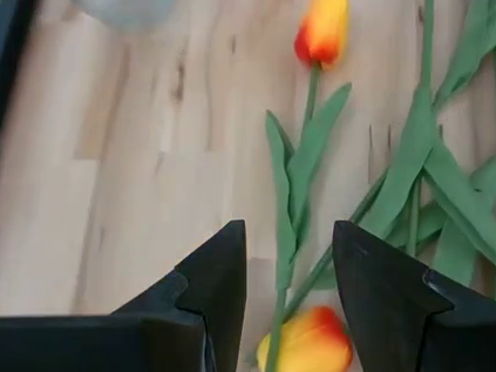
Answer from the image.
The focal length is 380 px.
(1) The flower @ <323, 33>, left of the hand or right of it? Use a full sentence.
Solution: Relative to my fingers, the flower @ <323, 33> is on my right.
(2) you're the gripper. is the thin green stem @ <272, 353> less than 15 cm from your fingertips?
Solution: yep
(3) my fingertips and the broad green leaf @ <286, 234>: how far apart in cm? Use a full sentence.
Solution: The broad green leaf @ <286, 234> lies roughly 10.0 cm from the fingertips.
